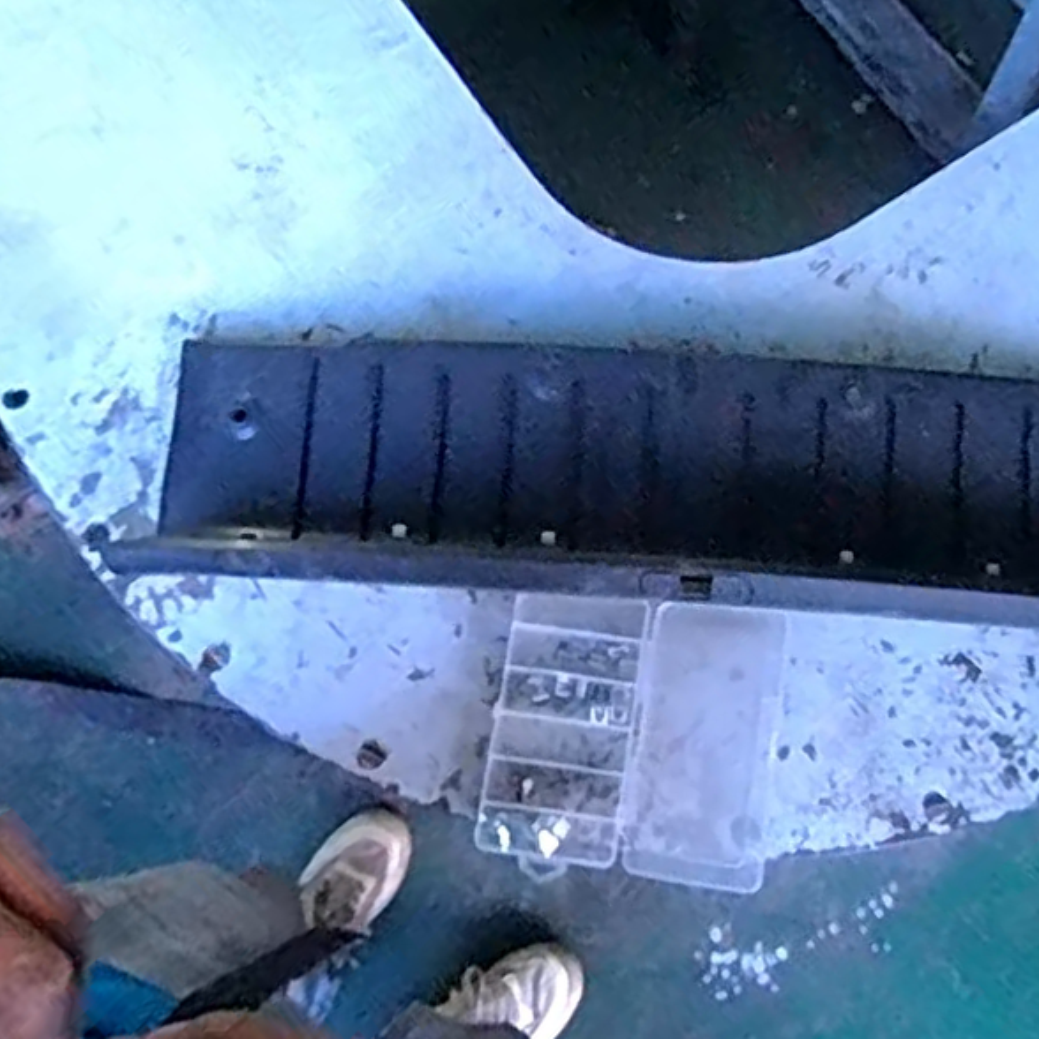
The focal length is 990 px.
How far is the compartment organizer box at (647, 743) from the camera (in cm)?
74.7
